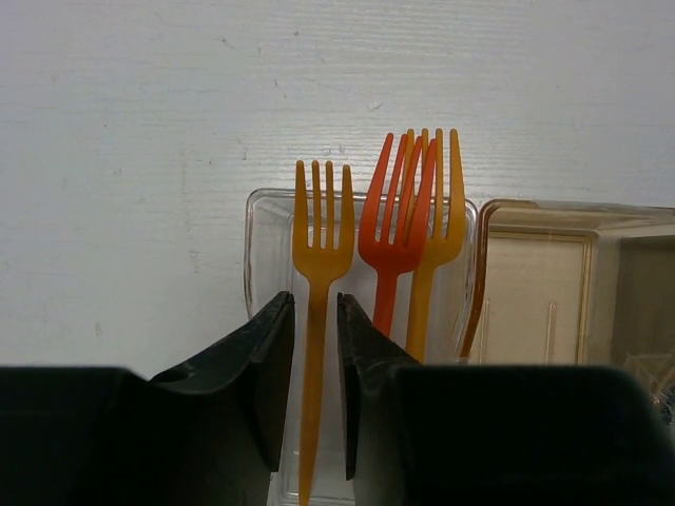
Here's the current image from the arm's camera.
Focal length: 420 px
<question>Exercise: find the lateral displacement from the fingertips to the orange fork at pixel (392, 258). I need it in inches. Count right as positive.</question>
<answer>1.1</answer>
<question>How far to go forward till I'm level with the orange fork at pixel (392, 258)? I need it in inches.</question>
<answer>0.3</answer>
